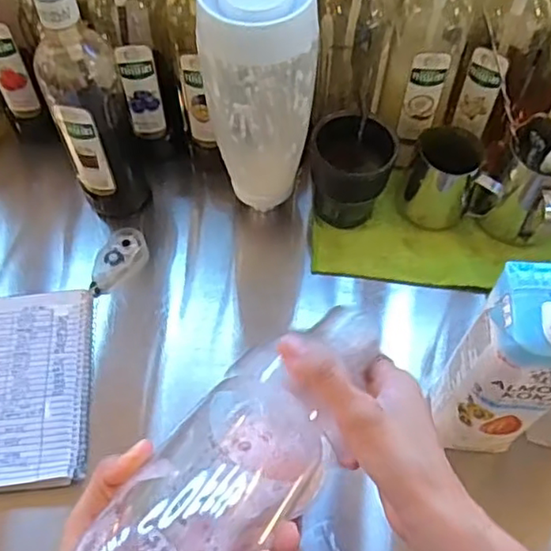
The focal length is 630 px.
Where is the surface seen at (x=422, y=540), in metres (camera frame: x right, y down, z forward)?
(0.079, 0.142, 0.334)

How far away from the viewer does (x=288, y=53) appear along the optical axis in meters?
0.52

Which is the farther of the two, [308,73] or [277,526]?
[308,73]

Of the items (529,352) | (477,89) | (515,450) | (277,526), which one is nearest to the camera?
(277,526)

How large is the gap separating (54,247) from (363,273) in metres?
0.63

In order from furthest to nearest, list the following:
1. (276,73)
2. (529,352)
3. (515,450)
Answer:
1. (515,450)
2. (276,73)
3. (529,352)

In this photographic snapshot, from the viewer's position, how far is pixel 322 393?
35.2 cm

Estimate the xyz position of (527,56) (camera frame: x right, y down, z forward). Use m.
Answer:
(0.258, -0.224, 0.659)

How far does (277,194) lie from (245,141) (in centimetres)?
10.2

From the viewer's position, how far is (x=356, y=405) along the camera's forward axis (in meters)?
0.35

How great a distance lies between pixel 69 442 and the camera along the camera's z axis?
577 mm

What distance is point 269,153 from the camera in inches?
24.12

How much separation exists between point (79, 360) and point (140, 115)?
277mm

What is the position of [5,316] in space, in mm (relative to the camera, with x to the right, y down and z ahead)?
(-277, 42, 643)

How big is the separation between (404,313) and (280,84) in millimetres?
860

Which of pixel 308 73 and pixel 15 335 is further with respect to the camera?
pixel 15 335

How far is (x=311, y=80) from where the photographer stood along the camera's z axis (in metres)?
0.55

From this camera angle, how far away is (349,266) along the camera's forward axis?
2.222 feet

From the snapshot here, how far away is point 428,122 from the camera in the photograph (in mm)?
694

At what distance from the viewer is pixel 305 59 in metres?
0.52

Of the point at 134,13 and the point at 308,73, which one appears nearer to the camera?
the point at 308,73

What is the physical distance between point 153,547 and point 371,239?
484mm

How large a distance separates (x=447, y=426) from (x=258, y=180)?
303 mm
